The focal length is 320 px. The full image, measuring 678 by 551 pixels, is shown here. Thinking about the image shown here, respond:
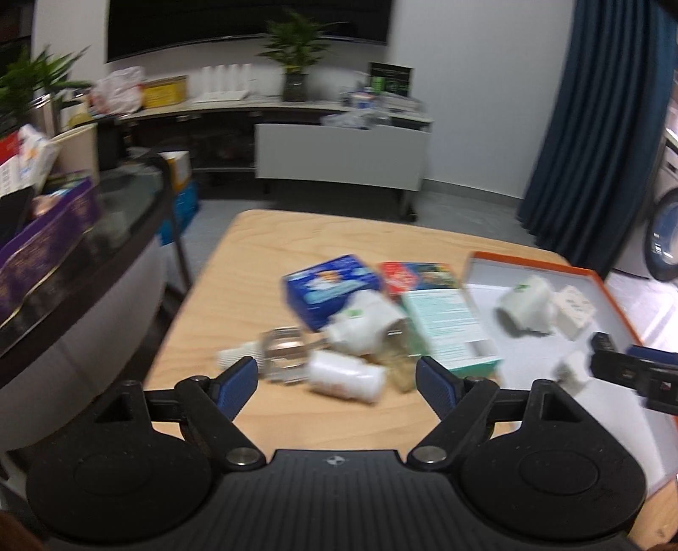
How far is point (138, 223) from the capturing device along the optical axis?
32.6cm

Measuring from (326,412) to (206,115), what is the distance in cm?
123.9

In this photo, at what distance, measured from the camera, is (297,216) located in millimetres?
480

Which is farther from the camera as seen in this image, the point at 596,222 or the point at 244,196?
the point at 244,196

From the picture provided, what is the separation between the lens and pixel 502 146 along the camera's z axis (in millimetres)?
1421

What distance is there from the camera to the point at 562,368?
0.865 feet

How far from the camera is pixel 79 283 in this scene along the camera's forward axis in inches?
9.44

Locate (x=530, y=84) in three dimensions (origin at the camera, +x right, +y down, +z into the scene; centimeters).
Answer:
(99.3, -106.3, 113.9)

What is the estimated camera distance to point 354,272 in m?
0.33

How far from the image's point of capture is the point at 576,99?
0.94 m

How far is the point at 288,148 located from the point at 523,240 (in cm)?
118.8

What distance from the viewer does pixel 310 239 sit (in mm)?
435

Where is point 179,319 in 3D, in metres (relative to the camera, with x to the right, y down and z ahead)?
(-0.164, 0.030, 0.299)

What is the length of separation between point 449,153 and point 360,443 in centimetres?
162.5

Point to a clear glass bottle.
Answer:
[282, 350]

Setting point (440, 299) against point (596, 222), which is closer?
point (440, 299)

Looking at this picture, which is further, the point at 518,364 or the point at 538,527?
the point at 518,364

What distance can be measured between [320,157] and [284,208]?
33.2cm
